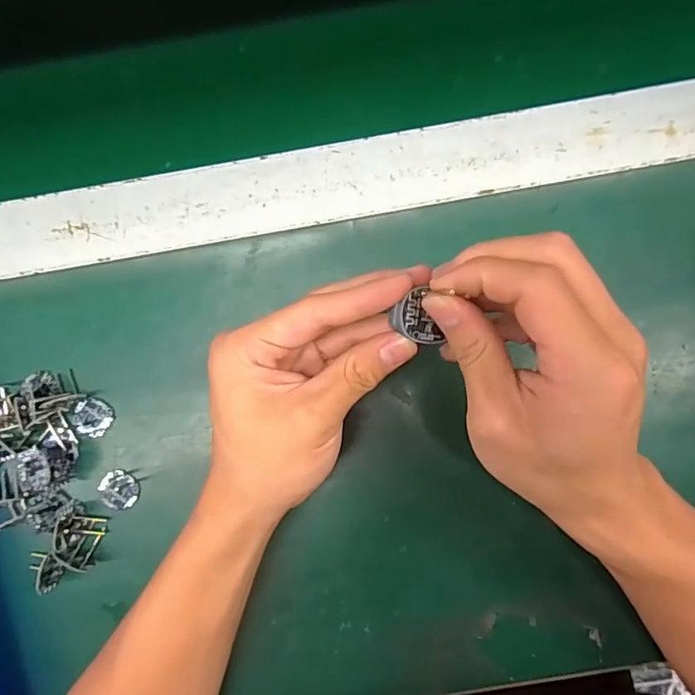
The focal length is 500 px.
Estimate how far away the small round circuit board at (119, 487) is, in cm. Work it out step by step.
Endpoints: (97, 490), (140, 490)
Real span ≈ 2.7 cm
Apparent span = 140 - 97 = 43 px
Depth = focal length × real span / apparent span = 500 × 2.7 / 43 = 31.4 cm
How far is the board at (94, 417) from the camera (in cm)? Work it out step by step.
Endpoints: (104, 400), (77, 434)
Real span ≈ 2.7 cm
Apparent span = √((104 - 77)² + (434 - 400)²) = 43 px
Depth = focal length × real span / apparent span = 500 × 2.7 / 43 = 31.4 cm
